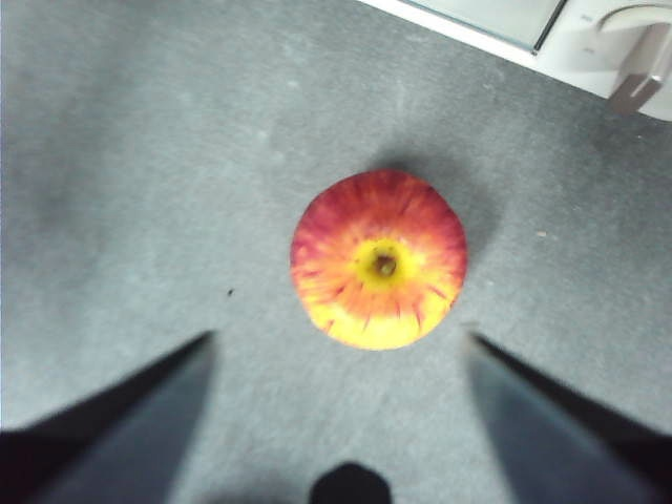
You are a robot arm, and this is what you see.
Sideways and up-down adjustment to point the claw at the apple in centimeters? right: 1.3 centimeters / up: 0.7 centimeters
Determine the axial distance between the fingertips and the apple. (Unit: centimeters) 4.9 centimeters
